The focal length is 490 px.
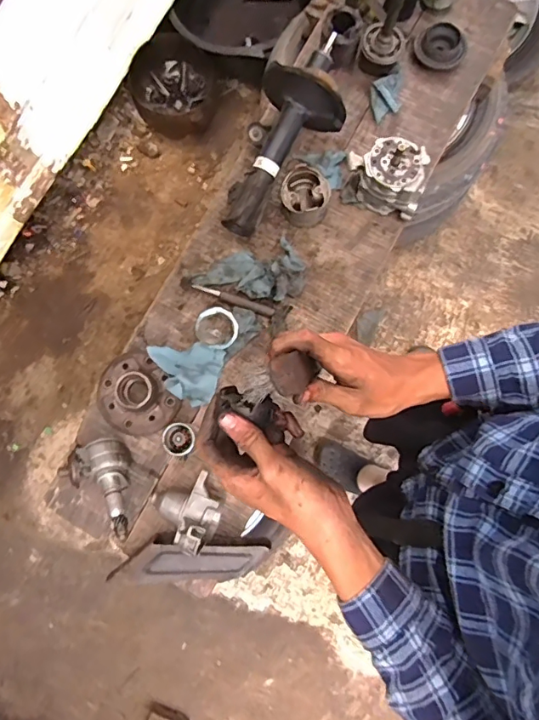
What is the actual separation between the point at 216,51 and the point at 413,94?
0.698m

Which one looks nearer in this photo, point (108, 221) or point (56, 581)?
point (56, 581)

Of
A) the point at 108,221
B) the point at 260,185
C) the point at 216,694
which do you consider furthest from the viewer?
the point at 108,221

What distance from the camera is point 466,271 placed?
4.742 feet

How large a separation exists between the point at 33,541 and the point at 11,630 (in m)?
0.222

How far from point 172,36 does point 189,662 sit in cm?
165.4

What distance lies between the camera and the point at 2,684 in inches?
48.69

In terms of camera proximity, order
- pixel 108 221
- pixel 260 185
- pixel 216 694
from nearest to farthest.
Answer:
pixel 260 185
pixel 216 694
pixel 108 221

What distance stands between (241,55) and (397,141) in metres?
0.775

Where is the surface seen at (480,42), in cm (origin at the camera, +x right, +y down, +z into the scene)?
(41.4, -62.2, 96.6)

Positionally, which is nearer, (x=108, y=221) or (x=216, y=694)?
(x=216, y=694)

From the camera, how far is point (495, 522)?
0.362 meters

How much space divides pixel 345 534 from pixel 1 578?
1.258 meters

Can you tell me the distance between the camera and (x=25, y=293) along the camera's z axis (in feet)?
4.645

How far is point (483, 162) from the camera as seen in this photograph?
113.6 cm

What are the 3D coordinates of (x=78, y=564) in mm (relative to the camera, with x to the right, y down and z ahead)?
(-503, 539, 1300)

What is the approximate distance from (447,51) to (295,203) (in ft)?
1.402

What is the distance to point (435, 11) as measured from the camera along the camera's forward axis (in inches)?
38.11

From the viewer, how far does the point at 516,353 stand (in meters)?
0.425

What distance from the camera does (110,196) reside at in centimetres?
143.9

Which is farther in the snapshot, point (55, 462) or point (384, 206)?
point (55, 462)

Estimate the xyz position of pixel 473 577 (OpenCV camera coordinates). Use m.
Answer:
(0.154, 0.165, 0.374)

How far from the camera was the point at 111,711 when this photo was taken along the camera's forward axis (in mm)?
1209
